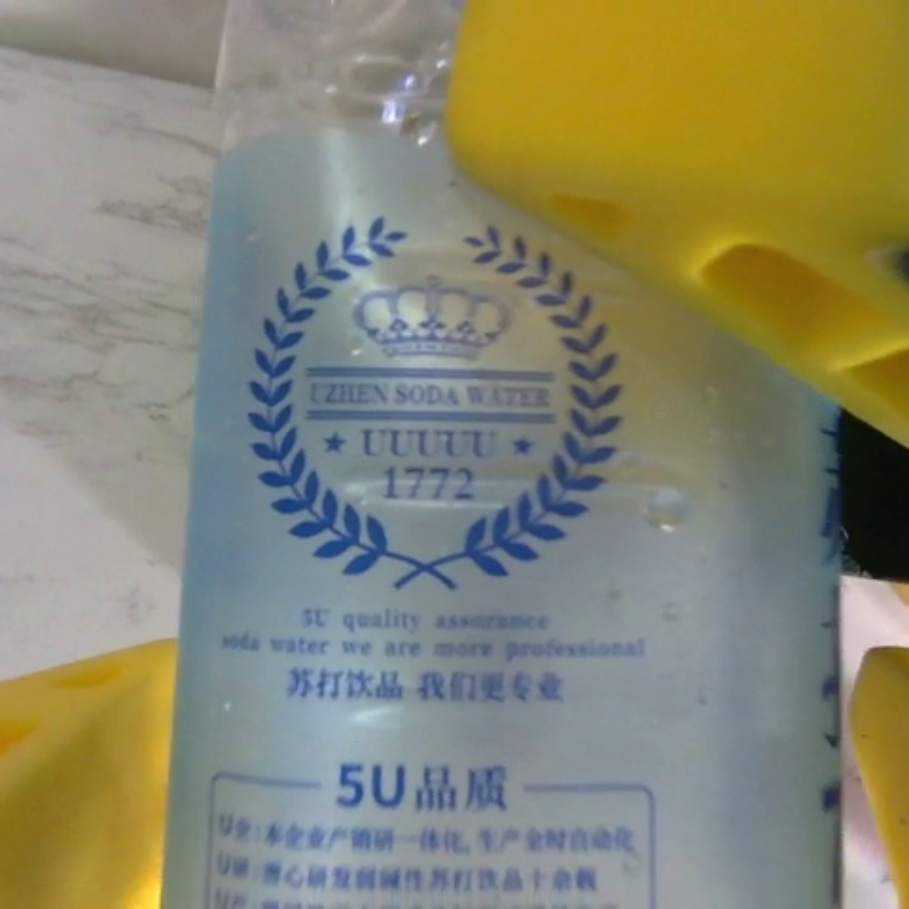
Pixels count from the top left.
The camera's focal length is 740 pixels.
Prompt: From the wrist camera's point of view, how high or low is the blue-capped bottle at (510, 633) relative to the gripper's aim (cm)? Count down as positive.
Response: -2.8

Prompt: I'd like the distance from the camera to the blue-capped bottle at (510, 633). Answer in cm.
Response: 6.4

Prompt: Tell me the sideways offset of the blue-capped bottle at (510, 633) relative to the end effector. Answer in cm. Count right as positive.
Response: -0.2

